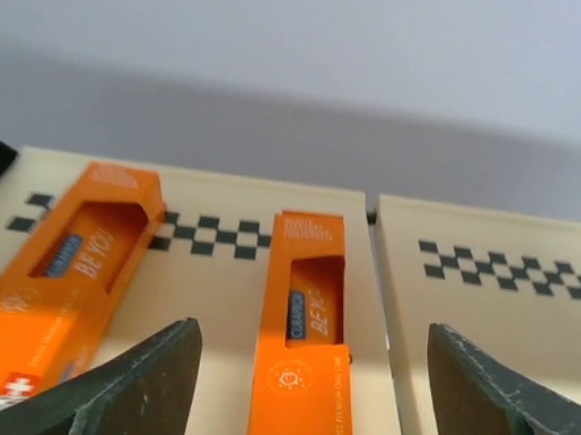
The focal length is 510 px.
Q1. In camera depth, does carrying the orange carton at pixel (36, 327) to the checkered strip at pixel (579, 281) take it farther from the lens or closer to the lens? Format: JSON
A1. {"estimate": "farther"}

Q2. If the robot picked up the checkered strip, would it need to carry it left or right to reach the orange carton at pixel (36, 327)? Format: JSON
A2. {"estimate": "left"}

